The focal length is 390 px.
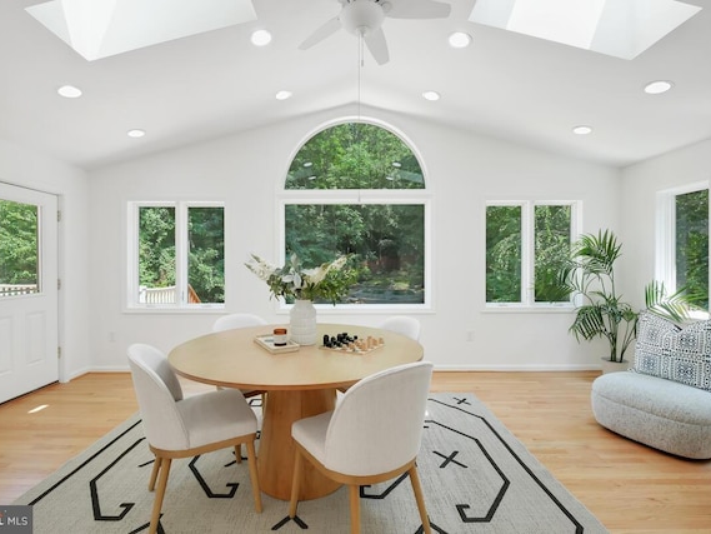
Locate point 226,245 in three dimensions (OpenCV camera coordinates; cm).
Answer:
(-143, -24, 427)

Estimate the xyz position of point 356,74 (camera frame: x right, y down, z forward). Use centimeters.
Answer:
(1, -178, 361)

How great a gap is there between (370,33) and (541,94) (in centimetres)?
188

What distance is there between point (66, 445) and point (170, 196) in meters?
2.62

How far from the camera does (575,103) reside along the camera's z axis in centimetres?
326

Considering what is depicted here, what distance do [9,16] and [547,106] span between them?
3.78 metres

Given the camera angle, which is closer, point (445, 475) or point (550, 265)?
point (445, 475)

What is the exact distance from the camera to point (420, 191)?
4.39 m

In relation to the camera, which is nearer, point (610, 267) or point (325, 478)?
point (325, 478)

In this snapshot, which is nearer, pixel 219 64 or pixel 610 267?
pixel 219 64

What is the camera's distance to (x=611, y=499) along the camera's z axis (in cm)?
208

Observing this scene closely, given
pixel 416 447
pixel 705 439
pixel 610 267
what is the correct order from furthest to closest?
1. pixel 610 267
2. pixel 705 439
3. pixel 416 447

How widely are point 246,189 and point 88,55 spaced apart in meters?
1.98

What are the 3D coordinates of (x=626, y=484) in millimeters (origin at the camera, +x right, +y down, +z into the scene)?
(1509, 1212, 2213)

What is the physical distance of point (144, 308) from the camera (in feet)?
14.0

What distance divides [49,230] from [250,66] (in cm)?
258

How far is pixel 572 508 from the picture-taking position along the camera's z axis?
1972 millimetres

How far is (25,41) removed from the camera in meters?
2.22

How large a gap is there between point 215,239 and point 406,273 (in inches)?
87.3

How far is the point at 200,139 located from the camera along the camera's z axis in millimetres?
4181

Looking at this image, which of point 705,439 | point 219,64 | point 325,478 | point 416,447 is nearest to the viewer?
point 416,447

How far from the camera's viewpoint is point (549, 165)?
4391 mm

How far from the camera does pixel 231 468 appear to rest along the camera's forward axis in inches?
89.7
